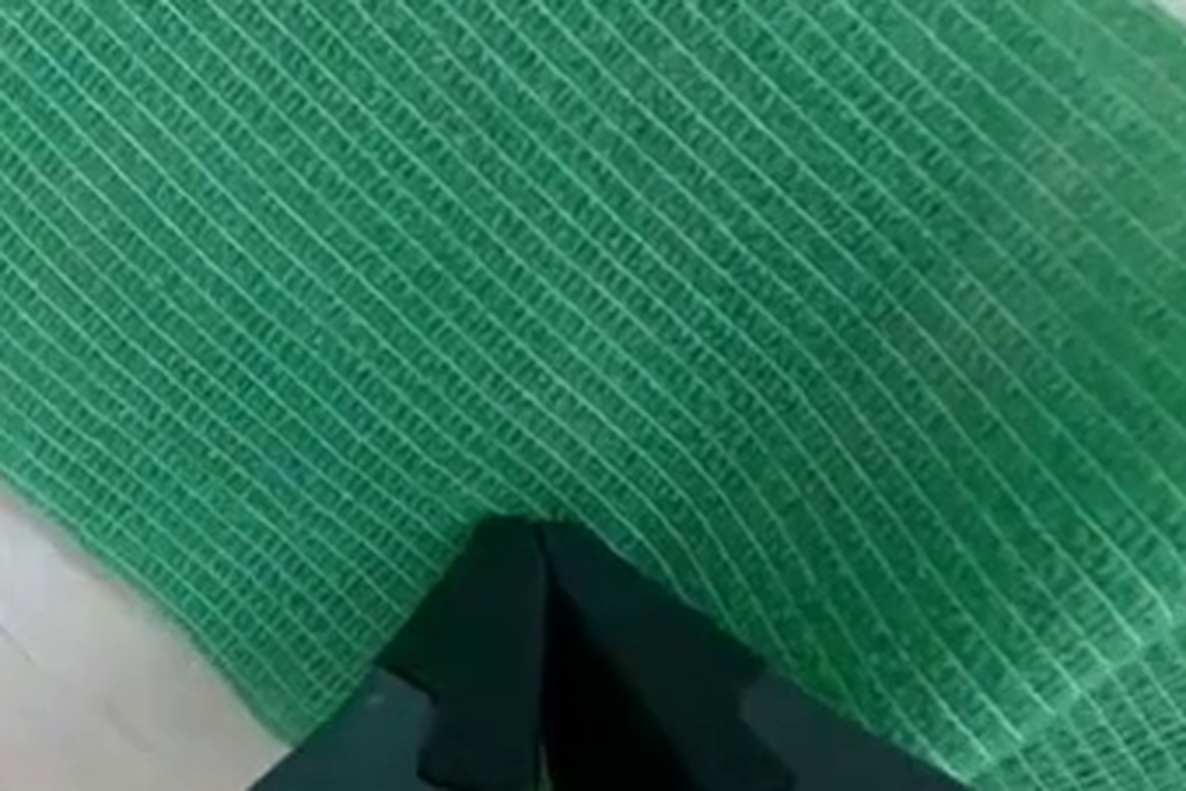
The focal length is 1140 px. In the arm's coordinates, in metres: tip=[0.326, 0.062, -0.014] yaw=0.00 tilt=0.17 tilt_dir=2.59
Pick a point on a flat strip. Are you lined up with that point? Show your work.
Flat strip: at (505, 372)
Where the gripper would land: (545, 570)
Offset right in the picture ≈ -0.004 m
Offset up in the picture ≈ 0.020 m
Picture right, in the arm's axes = (cos(yaw), sin(yaw)) = (cos(0.00), sin(0.00)) = (1.000, 0.000)
Picture up, in the arm's axes = (-sin(yaw), cos(yaw)) = (0.000, 1.000)
Move = offset right · picture right + offset up · picture up = -0.004 · (1.000, 0.000) + 0.020 · (0.000, 1.000) = (-0.004, 0.020) m
New position = tip + move = (0.326, 0.062) + (-0.004, 0.020) = (0.322, 0.082) m
Length of the move = √((-0.004)² + 0.020²) = 0.02040 m
Lined up (within 0.02 m)? 0.02040 ≥ 0.02, so no
